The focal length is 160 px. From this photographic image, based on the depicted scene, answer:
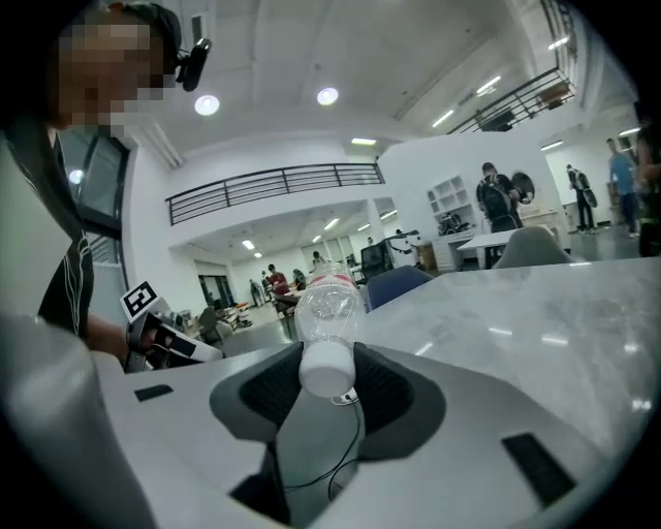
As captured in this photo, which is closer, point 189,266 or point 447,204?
point 447,204

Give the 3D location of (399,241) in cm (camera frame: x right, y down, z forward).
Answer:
(162.4, -62.3, 336.0)

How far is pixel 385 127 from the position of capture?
4.67 meters

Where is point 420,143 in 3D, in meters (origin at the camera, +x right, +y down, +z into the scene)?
(2.204, -2.982, 2.796)

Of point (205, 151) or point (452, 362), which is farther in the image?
point (205, 151)

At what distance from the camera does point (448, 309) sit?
338mm

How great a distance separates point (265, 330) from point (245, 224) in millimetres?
2478

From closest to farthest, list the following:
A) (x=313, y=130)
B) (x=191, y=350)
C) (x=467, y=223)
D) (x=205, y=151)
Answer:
1. (x=191, y=350)
2. (x=467, y=223)
3. (x=205, y=151)
4. (x=313, y=130)

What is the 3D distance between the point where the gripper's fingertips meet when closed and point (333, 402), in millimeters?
1172

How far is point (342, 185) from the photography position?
4.09m

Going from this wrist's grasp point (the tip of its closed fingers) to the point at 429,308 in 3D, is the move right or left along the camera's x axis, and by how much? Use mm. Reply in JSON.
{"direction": "right", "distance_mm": 291}

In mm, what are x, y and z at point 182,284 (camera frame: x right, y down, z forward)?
(-3439, 380, 2887)

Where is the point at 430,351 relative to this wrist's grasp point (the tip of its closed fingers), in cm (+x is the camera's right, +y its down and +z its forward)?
(19.0, 9.7, 12.5)

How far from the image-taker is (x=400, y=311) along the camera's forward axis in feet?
1.44

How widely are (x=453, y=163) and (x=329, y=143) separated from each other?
3.58 meters

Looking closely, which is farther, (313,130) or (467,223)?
(313,130)

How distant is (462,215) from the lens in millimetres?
2554

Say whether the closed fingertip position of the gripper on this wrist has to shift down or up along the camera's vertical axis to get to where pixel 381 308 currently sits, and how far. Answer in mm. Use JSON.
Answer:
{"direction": "down", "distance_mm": 84}

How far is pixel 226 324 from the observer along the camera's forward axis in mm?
3103

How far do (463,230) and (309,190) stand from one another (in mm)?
3575

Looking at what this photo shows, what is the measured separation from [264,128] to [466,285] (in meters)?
5.54

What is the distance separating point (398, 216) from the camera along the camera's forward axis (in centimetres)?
435.2

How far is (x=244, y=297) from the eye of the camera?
634.3 cm

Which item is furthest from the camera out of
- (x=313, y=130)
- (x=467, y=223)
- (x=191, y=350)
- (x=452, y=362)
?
(x=313, y=130)

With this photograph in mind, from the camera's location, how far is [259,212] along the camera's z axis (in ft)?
10.95

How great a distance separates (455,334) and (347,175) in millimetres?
4848

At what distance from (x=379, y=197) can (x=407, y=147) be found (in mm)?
1598
